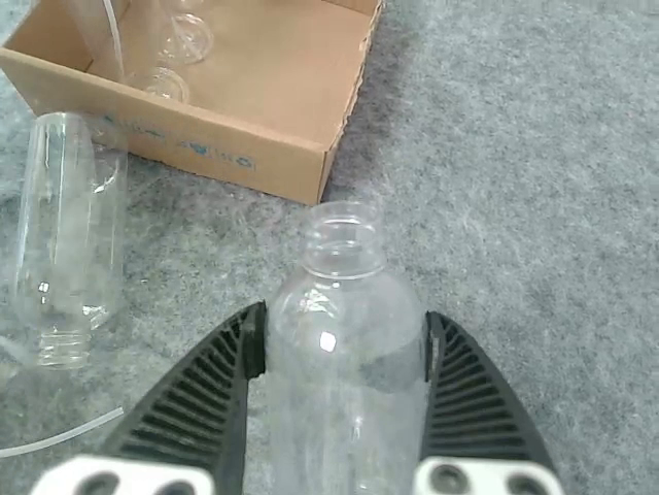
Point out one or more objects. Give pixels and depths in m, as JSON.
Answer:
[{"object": "held bottle", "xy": [346, 340], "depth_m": 0.136}, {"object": "box", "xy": [256, 92], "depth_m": 0.285}]

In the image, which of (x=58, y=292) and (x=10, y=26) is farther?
(x=10, y=26)

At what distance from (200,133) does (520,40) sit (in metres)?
0.229

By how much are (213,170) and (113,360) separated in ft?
0.345

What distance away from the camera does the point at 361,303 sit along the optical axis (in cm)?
14.3

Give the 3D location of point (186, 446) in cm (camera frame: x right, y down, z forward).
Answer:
(-2.8, 3.6, 8.5)

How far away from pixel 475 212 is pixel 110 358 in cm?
20.0

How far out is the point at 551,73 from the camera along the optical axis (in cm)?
30.5

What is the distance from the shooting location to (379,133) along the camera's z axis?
10.89 inches

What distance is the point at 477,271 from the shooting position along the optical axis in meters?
0.246

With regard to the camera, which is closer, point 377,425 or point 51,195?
point 377,425

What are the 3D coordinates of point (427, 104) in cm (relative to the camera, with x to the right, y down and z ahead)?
(5.5, -8.9, 28.8)

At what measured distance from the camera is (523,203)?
264 millimetres

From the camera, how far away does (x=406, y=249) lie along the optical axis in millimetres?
248

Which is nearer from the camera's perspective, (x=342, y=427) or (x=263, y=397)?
(x=342, y=427)

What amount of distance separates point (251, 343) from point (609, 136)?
10.56 inches

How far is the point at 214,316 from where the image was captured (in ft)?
0.742

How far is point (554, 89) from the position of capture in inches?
11.82
